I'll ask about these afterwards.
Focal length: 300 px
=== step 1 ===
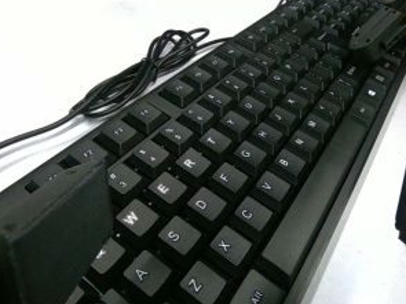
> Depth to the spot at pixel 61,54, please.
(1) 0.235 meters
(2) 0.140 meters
1
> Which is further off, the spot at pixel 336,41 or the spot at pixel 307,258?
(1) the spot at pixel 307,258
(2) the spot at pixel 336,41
2
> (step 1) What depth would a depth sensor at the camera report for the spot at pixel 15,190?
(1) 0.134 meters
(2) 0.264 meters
1
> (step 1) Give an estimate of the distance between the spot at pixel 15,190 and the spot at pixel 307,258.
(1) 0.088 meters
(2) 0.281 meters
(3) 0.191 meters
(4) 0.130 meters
4
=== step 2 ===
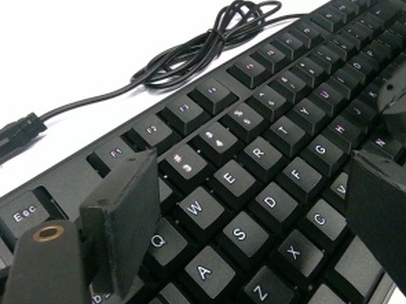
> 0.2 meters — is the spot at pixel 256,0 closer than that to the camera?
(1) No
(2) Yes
1
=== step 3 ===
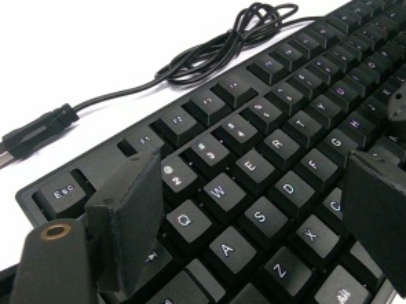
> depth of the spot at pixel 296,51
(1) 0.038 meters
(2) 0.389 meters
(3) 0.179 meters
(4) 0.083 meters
3
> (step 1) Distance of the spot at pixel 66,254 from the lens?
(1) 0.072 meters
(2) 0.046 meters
1
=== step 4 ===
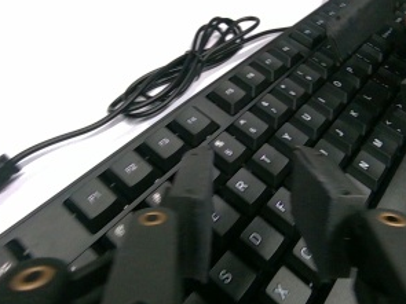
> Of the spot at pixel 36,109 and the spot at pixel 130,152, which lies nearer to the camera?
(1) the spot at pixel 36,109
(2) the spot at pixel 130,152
2
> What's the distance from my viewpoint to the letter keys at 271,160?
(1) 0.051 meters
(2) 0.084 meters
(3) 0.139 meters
3
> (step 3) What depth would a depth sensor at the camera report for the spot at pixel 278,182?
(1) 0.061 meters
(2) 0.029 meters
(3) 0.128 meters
3
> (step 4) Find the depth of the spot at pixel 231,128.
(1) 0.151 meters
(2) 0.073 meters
1
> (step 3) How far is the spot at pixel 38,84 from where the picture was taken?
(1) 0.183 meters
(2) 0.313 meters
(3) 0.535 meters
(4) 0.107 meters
1
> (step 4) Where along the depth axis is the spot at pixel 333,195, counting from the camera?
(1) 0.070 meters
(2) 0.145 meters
1
